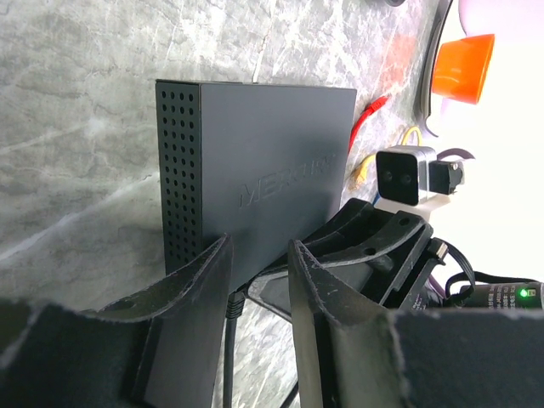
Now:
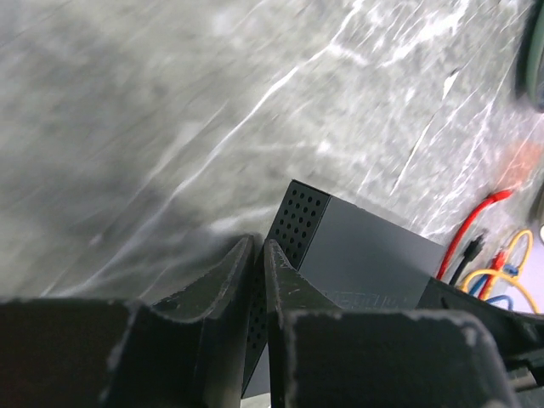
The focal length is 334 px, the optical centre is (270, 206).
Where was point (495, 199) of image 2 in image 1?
[373, 109]
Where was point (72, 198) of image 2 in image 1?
out of view
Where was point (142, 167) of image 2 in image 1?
out of view
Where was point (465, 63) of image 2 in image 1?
out of view
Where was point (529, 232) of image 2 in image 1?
[417, 128]
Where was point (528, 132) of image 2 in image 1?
[392, 29]
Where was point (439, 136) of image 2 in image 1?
[282, 61]
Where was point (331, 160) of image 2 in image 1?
[121, 138]
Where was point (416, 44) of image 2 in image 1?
out of view
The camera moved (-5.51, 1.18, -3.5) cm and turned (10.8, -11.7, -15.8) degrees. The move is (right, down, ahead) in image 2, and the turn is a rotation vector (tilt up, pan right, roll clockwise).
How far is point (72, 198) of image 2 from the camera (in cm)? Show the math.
Same point in image 1: out of view, so can't triangulate
Depth ≈ 10.0 cm
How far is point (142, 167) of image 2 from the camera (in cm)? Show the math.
Same point in image 1: out of view, so can't triangulate
Depth ≈ 11.0 cm
